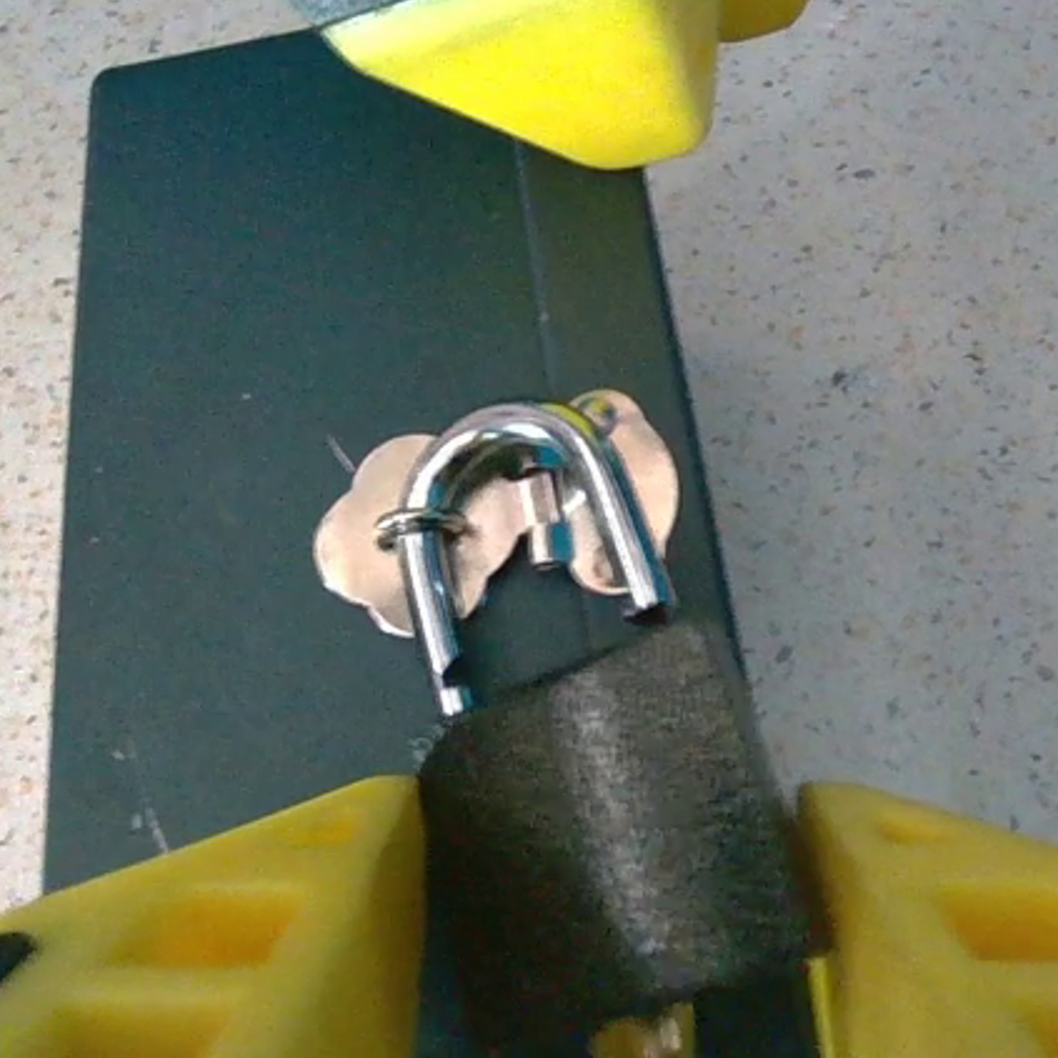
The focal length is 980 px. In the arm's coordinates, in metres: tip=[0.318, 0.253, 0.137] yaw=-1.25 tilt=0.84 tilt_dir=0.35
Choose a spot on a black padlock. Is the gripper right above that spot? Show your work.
Black padlock: at (606, 819)
Going straight down, the gripper lands at: (611, 831)
Error right in the picture: about 0.000 m
Error up in the picture: about 0.000 m
Picture right, in the arm's axes = (cos(yaw), sin(yaw)) = (cos(-1.25), sin(-1.25)) = (0.315, -0.949)
Picture up, in the arm's axes = (-sin(yaw), cos(yaw)) = (0.949, 0.315)
Move = error right * picture right + error up * picture up = 0.000 * (0.315, -0.949) + 0.000 * (0.949, 0.315) = (0.000, 0.000) m
Goal = tip + move = (0.318, 0.253) + (0.000, 0.000) = (0.318, 0.253) m
Distance to move = sqrt(0.000^2 + 0.000^2) = 0.000 m
Lined up (within 0.02 m)? 0.000 < 0.02, so yes
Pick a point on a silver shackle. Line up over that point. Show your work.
Silver shackle: at (604, 486)
Going straight down, the gripper lands at: (611, 831)
Error right in the picture: about 0.000 m
Error up in the picture: about 0.032 m
Picture right, in the arm's axes = (cos(yaw), sin(yaw)) = (cos(-1.25), sin(-1.25)) = (0.315, -0.949)
Picture up, in the arm's axes = (-sin(yaw), cos(yaw)) = (0.949, 0.315)
Move = error right * picture right + error up * picture up = 0.000 * (0.315, -0.949) + 0.032 * (0.949, 0.315) = (0.030, 0.010) m
Goal = tip + move = (0.318, 0.253) + (0.030, 0.010) = (0.348, 0.263) m
Distance to move = sqrt(0.030^2 + 0.010^2) = 0.032 m
Lined up to begin with (within 0.02 m)? 0.032 >= 0.02, so no
